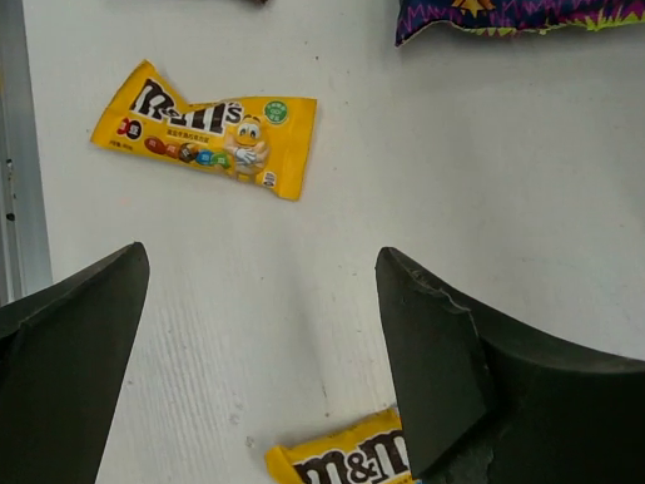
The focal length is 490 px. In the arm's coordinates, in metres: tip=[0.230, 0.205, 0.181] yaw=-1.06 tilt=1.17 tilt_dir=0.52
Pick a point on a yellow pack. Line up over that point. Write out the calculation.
Yellow pack: at (361, 460)
Where the gripper would land: (275, 303)
Gap right in the picture ≈ 0.048 m
Gap up in the picture ≈ -0.084 m
Picture right, in the arm's axes = (cos(yaw), sin(yaw)) = (cos(-1.06), sin(-1.06)) = (0.489, -0.872)
Picture up, in the arm's axes = (-sin(yaw), cos(yaw)) = (0.872, 0.489)
Move = gap right · picture right + gap up · picture up = 0.048 · (0.489, -0.872) + (-0.084) · (0.872, 0.489) = (-0.050, -0.083) m
Target = tip + move = (0.230, 0.205) + (-0.050, -0.083) = (0.180, 0.122) m
Distance to move = √((-0.050)² + (-0.083)²) = 0.097 m
Lined up before moving (within 0.02 m)? 0.097 ≥ 0.02, so no
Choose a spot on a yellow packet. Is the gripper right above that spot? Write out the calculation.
Yellow packet: at (252, 139)
Where the gripper would land: (275, 303)
Gap right in the picture ≈ -0.015 m
Gap up in the picture ≈ 0.100 m
Picture right, in the arm's axes = (cos(yaw), sin(yaw)) = (cos(-1.06), sin(-1.06)) = (0.489, -0.872)
Picture up, in the arm's axes = (-sin(yaw), cos(yaw)) = (0.872, 0.489)
Move = gap right · picture right + gap up · picture up = -0.015 · (0.489, -0.872) + 0.100 · (0.872, 0.489) = (0.080, 0.062) m
Target = tip + move = (0.230, 0.205) + (0.080, 0.062) = (0.310, 0.267) m
Distance to move = √(0.080² + 0.062²) = 0.101 m
Lined up (within 0.02 m)? 0.101 ≥ 0.02, so no
